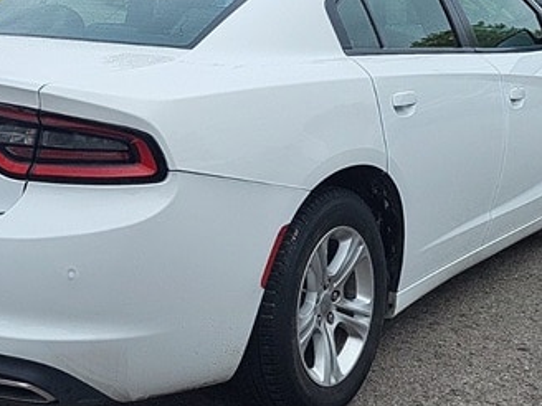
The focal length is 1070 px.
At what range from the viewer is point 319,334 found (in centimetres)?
338

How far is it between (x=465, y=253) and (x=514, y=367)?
0.51 m

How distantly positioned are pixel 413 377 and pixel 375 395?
215 millimetres

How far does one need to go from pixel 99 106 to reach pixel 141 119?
108 millimetres

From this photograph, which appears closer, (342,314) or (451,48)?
(342,314)

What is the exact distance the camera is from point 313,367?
3.35 metres

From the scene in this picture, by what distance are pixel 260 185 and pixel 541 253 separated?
2.76m

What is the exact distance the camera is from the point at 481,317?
4413 mm

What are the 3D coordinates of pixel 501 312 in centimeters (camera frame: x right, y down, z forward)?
(93, 44, 448)

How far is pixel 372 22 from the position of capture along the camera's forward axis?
3756mm

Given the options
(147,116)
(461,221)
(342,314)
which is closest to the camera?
(147,116)

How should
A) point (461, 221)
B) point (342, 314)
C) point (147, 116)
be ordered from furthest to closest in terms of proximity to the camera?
point (461, 221)
point (342, 314)
point (147, 116)

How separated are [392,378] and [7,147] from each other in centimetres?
171

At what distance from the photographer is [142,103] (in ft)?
8.74

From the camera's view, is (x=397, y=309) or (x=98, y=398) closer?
(x=98, y=398)

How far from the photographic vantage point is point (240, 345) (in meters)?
3.00

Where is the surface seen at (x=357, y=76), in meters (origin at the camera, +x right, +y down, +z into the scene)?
(0.28, -0.40, 3.42)

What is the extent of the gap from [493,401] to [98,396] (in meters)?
1.45

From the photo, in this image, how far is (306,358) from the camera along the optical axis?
3.34 metres

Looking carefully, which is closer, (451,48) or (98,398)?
(98,398)

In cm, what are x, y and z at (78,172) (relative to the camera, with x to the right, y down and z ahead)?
(-49, -8, 267)

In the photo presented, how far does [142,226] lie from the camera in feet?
8.68

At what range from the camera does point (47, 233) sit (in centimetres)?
261
